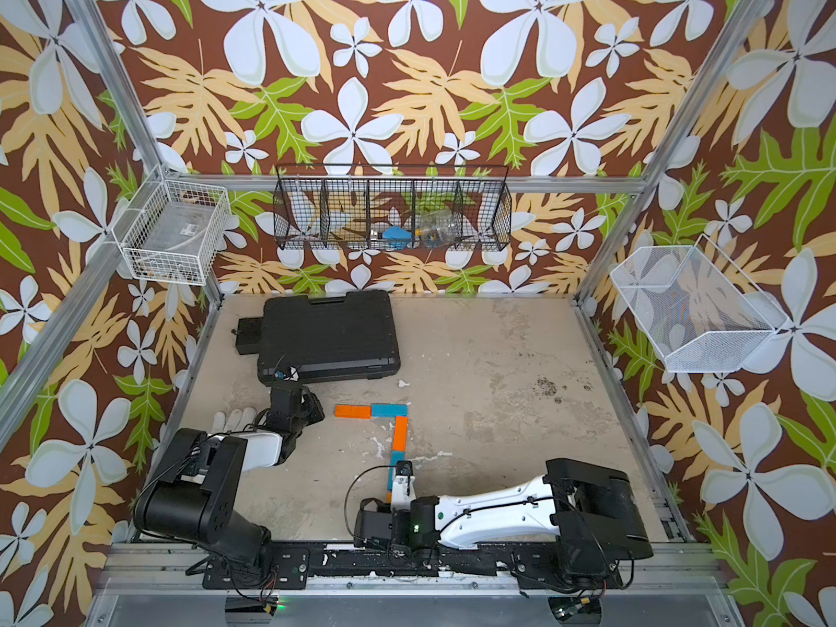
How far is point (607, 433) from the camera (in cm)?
94.7
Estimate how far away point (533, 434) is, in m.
0.941
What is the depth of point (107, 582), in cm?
73.9
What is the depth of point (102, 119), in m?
0.762
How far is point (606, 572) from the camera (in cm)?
75.1
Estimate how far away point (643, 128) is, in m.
0.873
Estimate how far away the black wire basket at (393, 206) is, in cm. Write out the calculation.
Real size ≈ 21.4 cm
Edges: (393, 164), (393, 249)
Size in the image = 249 - 164 = 85 px
Focal length ≈ 380 px
Depth = focal length × real size / size in the image = 380 × 21.4 / 85 = 95.7 cm
